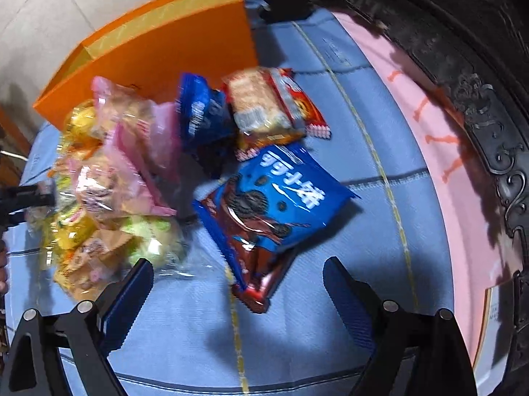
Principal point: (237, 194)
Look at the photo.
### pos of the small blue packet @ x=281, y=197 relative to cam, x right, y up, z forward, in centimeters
2.9, 0.0, 15.5

